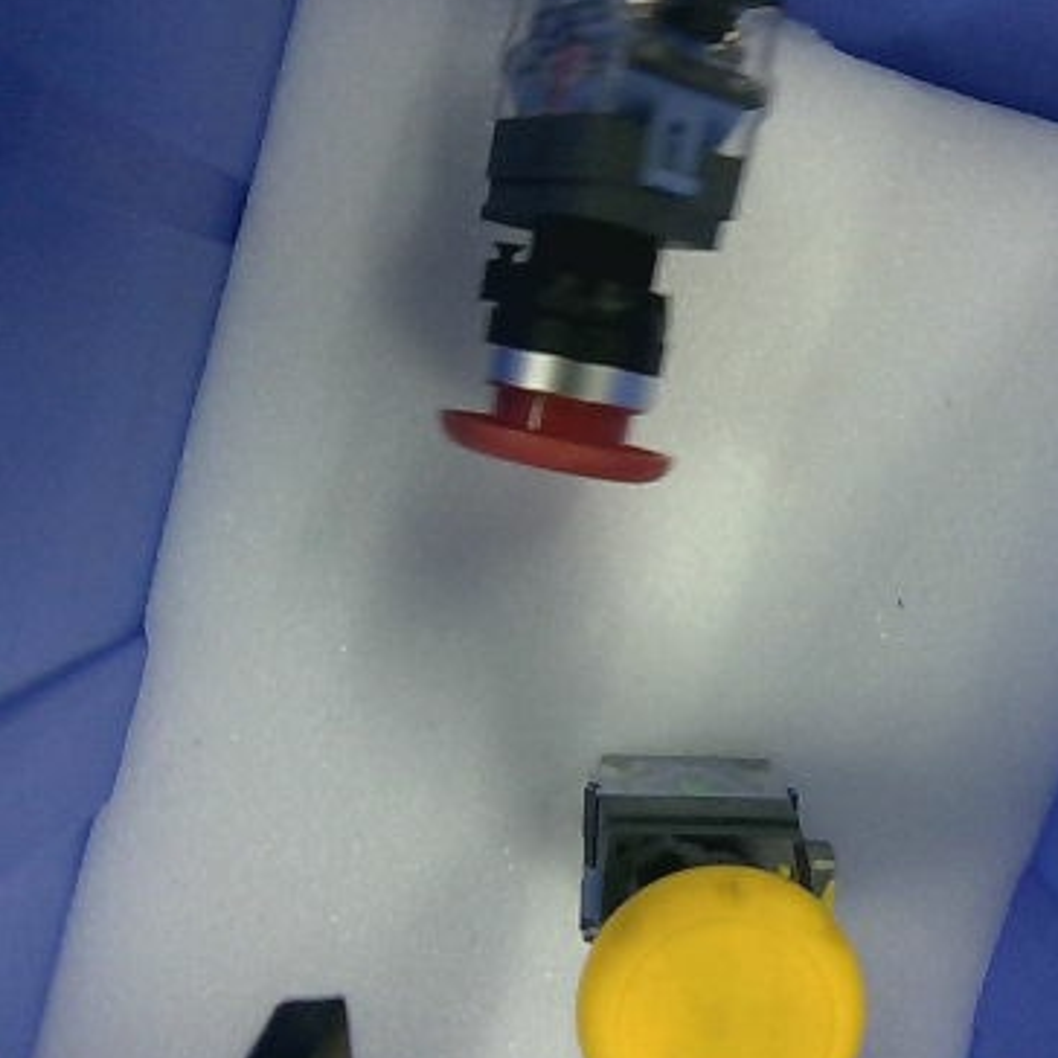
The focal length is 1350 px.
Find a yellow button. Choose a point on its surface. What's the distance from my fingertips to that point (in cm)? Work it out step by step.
Where the fingertips would meet: pixel (753, 1022), depth ≈ 16.0 cm
Yellow button: pixel (722, 1012), depth ≈ 17.7 cm
Forward = object depth − fingertip depth = 17.7 − 16.0 = 1.7 cm
Right of the fingertips ≈ -0.3 cm
Down from the fingertips ≈ 0.5 cm
Distance = √(forward² + right² + down²) = √(1.7² + (-0.3)² + 0.5²) = 1.8 cm
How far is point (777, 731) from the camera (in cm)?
25.3
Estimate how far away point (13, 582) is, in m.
0.187
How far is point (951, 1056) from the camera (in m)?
0.262
